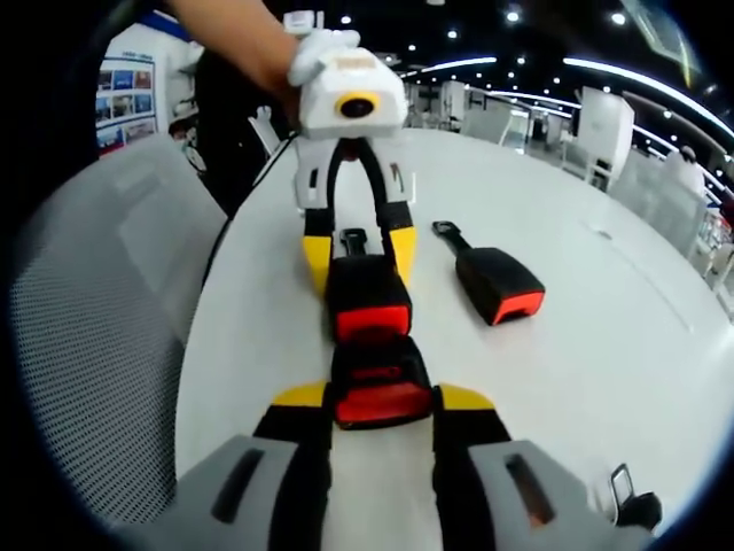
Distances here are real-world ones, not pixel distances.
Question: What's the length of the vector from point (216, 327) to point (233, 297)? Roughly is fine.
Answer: 35mm.

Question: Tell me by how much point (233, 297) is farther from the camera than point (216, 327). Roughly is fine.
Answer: 27mm.

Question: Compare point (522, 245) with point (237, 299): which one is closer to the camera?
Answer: Point (237, 299).

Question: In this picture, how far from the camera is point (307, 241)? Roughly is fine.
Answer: 173mm.

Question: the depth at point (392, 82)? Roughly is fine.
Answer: 112mm.

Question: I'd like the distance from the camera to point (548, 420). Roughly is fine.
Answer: 103mm.

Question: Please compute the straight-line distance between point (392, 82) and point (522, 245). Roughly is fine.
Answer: 233mm.

